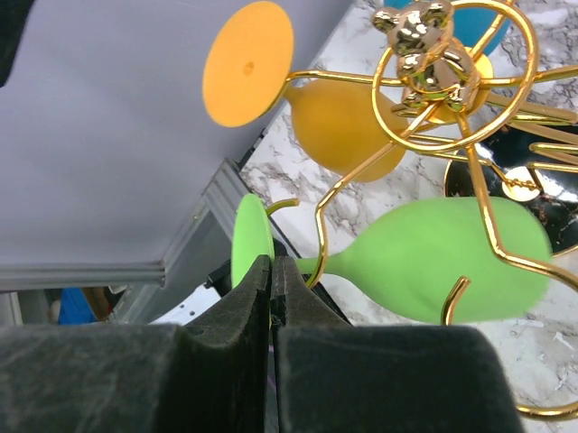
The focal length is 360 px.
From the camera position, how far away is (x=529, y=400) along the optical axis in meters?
0.35

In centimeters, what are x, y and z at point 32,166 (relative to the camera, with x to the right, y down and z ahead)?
(-35.4, -7.1, 48.1)

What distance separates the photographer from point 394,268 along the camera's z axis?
0.579ft

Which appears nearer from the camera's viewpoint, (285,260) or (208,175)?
(285,260)

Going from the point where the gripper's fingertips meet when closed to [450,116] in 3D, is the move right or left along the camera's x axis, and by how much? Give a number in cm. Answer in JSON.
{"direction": "right", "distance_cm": 7.7}

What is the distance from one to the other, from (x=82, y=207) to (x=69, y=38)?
26.8 cm

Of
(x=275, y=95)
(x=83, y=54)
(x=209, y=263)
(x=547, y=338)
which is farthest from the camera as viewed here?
(x=209, y=263)

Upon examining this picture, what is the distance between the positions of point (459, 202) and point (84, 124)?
0.49 m

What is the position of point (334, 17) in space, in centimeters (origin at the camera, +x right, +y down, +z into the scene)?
(7.1, -32.3, 56.7)

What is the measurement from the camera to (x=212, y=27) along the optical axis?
48.4cm

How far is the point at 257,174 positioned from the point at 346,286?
25.2cm

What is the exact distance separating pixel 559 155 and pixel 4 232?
676 millimetres

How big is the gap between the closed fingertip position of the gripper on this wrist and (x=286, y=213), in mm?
424

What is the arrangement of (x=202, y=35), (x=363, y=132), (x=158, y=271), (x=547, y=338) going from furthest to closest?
(x=158, y=271) → (x=202, y=35) → (x=547, y=338) → (x=363, y=132)

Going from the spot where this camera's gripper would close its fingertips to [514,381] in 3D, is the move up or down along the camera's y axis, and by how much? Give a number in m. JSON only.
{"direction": "down", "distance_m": 0.150}

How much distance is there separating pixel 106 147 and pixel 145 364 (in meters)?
0.57

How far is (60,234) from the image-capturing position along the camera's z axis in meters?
0.58

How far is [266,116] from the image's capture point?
640 mm

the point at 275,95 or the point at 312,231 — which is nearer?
the point at 275,95

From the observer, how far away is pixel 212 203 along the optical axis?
27.02 inches

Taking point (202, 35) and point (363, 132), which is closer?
point (363, 132)

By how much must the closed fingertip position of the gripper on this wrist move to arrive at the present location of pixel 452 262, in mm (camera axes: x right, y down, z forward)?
(85, 3, 21)

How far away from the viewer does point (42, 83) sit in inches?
16.50

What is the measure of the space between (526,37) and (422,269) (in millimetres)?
105

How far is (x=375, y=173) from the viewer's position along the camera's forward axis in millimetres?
310

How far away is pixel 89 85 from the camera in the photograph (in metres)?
0.45

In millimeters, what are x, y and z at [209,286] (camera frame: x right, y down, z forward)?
(-98, 83, 432)
